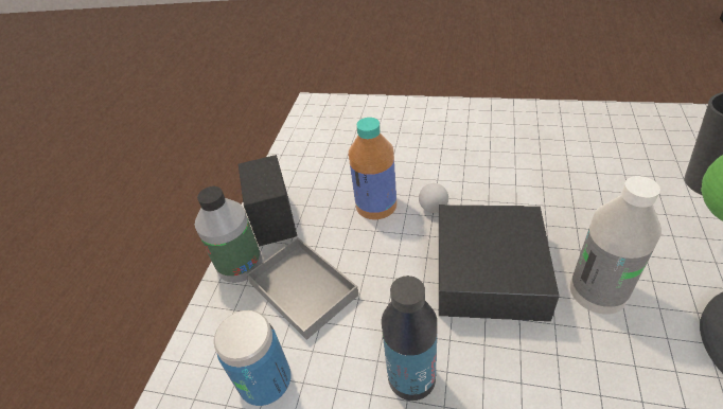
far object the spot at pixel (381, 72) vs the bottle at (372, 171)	the spot at pixel (381, 72)
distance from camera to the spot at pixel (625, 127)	31 in
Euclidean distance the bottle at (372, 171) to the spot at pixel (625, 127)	18 in
